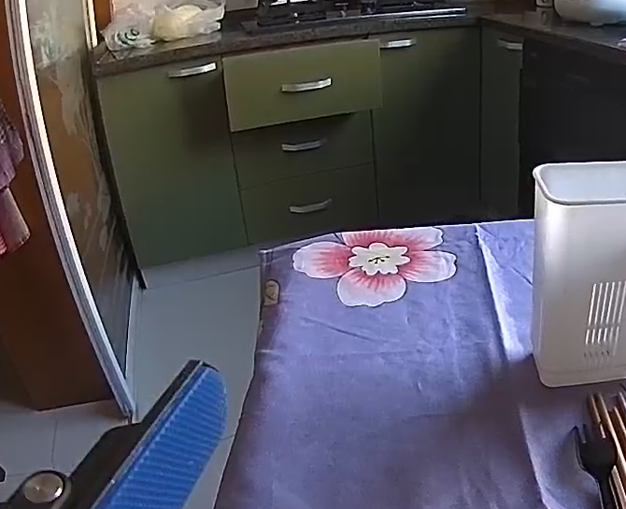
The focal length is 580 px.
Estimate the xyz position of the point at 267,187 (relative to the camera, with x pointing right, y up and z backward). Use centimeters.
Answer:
(-15.4, 22.0, -191.1)

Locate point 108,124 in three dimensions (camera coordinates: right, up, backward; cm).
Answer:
(-65.7, 38.3, -169.9)

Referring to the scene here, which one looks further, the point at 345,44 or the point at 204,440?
the point at 345,44

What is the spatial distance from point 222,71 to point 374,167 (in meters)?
0.619

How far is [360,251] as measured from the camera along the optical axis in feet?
2.019

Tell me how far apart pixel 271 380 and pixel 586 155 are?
48.54 inches

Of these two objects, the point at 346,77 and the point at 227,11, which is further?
the point at 227,11

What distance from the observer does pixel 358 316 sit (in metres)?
0.512

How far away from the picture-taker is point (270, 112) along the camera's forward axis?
5.495 feet

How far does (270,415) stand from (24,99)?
3.133 ft

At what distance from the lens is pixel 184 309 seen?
1.878m

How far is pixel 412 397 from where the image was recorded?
0.413 m

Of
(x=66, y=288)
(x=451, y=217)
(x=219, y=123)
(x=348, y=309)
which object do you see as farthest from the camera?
(x=451, y=217)

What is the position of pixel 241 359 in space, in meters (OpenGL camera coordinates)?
(-0.212, -0.297, -1.632)

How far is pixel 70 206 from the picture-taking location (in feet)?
4.297

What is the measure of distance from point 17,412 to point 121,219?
0.766 metres

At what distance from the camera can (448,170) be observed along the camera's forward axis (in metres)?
2.011

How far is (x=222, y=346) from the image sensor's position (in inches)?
66.48

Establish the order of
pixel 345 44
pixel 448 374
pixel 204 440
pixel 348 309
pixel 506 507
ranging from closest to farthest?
pixel 204 440 < pixel 506 507 < pixel 448 374 < pixel 348 309 < pixel 345 44

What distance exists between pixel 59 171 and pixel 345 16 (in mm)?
1052

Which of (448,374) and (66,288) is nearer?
(448,374)

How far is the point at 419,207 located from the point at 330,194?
0.347m

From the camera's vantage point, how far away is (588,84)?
4.198 feet
